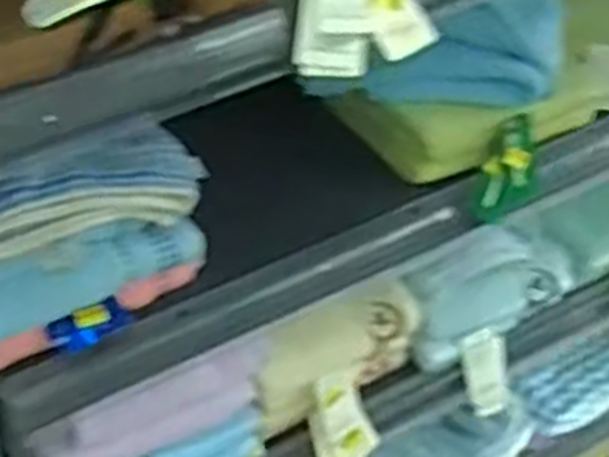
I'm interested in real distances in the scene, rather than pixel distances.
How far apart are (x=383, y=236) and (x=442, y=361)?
0.26 metres

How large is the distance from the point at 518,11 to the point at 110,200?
385mm

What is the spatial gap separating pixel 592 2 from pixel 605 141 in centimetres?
20.4

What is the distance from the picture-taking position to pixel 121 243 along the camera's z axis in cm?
70.4

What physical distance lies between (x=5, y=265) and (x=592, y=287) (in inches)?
27.19

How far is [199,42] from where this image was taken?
0.60 m

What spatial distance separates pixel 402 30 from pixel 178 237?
0.22m

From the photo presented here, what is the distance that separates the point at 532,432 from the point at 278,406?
499 mm

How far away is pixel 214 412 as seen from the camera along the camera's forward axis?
2.800 feet

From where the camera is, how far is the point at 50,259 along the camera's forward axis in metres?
0.68

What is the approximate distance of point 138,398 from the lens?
798mm

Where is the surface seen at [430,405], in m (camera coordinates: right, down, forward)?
(0.119, 0.176, 1.065)

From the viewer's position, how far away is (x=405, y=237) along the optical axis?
2.748ft

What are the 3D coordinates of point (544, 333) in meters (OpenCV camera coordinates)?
(0.238, 0.106, 1.112)

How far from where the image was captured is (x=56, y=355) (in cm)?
69.9

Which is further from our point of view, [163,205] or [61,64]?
[163,205]

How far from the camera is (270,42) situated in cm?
63.1

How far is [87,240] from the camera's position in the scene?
0.69 meters

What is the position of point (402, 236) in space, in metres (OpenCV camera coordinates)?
(0.074, 0.005, 0.835)
